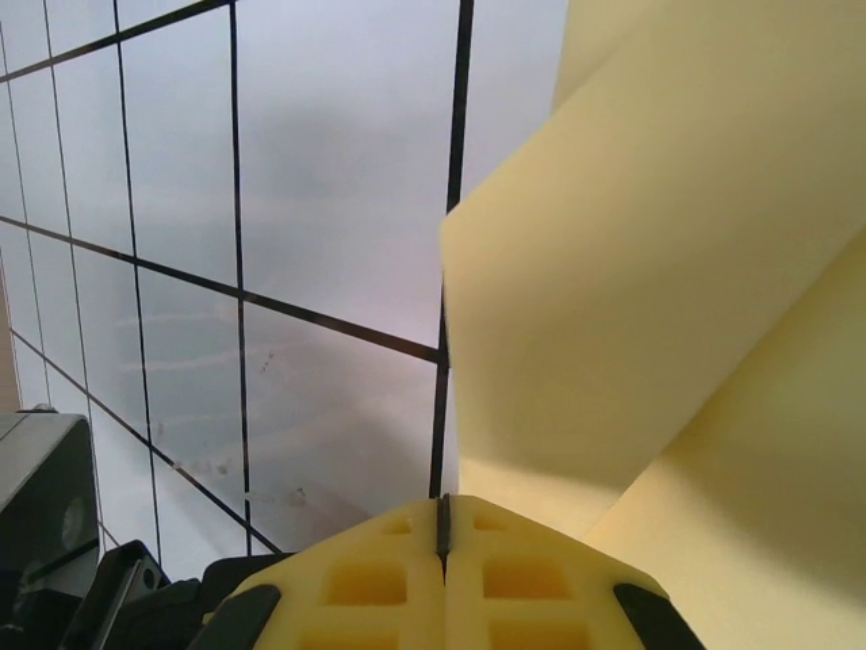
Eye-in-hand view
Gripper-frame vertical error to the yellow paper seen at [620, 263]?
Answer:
3.9 cm up
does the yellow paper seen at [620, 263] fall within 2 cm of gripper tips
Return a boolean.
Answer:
false
